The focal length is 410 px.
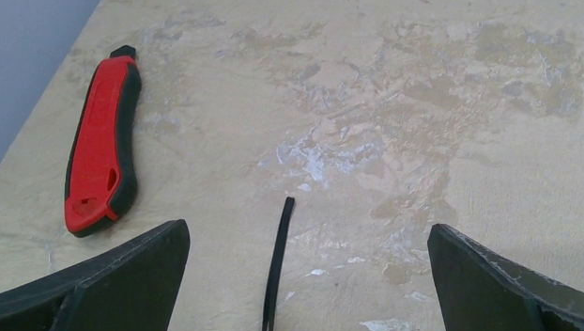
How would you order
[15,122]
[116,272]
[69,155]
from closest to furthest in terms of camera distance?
1. [116,272]
2. [69,155]
3. [15,122]

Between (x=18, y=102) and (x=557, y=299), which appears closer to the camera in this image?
(x=557, y=299)

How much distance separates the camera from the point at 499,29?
0.287 meters

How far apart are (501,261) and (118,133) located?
24.5cm

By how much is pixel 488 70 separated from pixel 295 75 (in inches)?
5.38

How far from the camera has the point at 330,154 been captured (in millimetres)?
259

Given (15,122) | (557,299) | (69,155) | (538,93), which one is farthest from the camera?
(15,122)

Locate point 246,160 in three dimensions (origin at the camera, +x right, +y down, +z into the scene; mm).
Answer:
(-29, -3, 268)

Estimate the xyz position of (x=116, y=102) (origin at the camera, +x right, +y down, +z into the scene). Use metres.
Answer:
(-0.118, -0.043, 0.285)

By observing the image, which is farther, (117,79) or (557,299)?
(117,79)

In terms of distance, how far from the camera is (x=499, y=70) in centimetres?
26.9

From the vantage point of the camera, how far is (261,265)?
0.756 ft

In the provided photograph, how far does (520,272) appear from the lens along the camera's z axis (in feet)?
0.309

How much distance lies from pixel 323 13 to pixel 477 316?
27.9 cm

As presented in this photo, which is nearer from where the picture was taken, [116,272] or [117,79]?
[116,272]

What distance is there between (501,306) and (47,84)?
1.218ft

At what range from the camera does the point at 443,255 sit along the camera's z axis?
12.6 cm

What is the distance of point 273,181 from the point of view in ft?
0.842

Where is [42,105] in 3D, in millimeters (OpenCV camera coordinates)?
(-189, -45, 324)

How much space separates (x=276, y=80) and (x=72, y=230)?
16.1 centimetres

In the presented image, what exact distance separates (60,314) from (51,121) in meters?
0.275

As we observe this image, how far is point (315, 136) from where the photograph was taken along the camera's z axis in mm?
268

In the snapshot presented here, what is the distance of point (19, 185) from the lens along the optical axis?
288 millimetres
